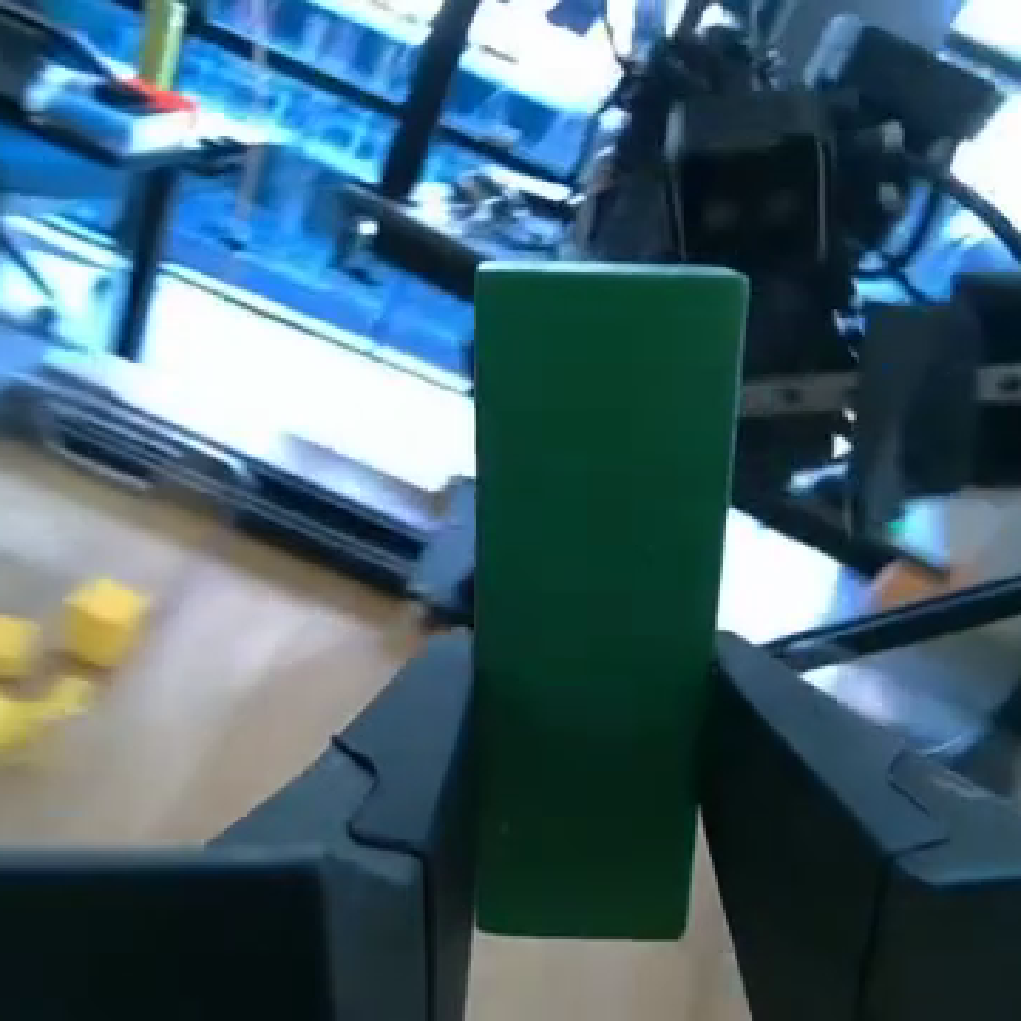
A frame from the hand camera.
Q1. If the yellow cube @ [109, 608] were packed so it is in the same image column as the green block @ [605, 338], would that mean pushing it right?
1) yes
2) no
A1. 1) yes

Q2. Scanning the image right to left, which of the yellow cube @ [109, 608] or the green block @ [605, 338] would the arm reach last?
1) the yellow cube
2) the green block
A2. 1) the yellow cube

